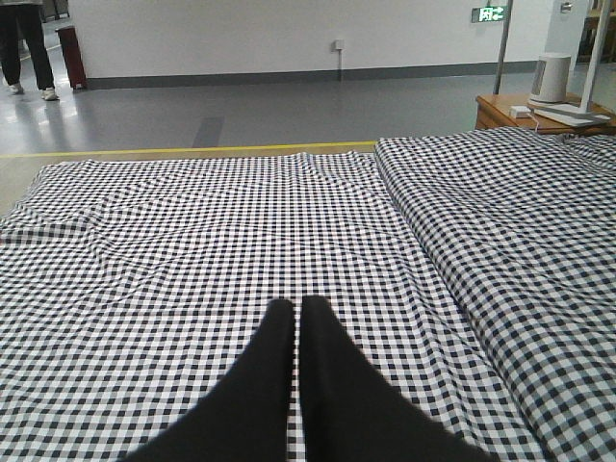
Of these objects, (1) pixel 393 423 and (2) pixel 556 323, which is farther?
(2) pixel 556 323

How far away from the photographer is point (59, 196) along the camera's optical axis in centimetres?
125.5

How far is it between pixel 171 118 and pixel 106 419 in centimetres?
344.6

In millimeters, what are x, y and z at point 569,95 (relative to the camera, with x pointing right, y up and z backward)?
(1085, 455, -1907)

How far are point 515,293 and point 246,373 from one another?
2.354 feet

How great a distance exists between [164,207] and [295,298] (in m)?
0.497

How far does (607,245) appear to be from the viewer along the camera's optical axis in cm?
80.2

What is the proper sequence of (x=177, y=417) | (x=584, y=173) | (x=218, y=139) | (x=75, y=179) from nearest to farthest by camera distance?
1. (x=177, y=417)
2. (x=584, y=173)
3. (x=75, y=179)
4. (x=218, y=139)

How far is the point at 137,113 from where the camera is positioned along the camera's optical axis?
158.89 inches

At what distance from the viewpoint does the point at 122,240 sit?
1.039m

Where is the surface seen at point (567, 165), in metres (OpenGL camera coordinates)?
(0.627, 0.104, -1.110)

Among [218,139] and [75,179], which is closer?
[75,179]

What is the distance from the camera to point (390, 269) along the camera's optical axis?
90.2cm

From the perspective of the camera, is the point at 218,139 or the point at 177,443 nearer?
the point at 177,443

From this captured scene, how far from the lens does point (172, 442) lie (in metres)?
0.062

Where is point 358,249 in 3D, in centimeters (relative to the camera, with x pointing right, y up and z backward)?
(12.6, -8.2, -97.2)

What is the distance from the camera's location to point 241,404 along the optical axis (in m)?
0.072

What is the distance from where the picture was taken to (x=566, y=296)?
0.700 m

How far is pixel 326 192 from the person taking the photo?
1224 millimetres

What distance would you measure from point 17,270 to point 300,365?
3.272 feet

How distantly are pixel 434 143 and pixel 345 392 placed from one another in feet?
4.361

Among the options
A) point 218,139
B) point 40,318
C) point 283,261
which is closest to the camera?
point 40,318

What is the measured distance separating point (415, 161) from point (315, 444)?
1213 mm
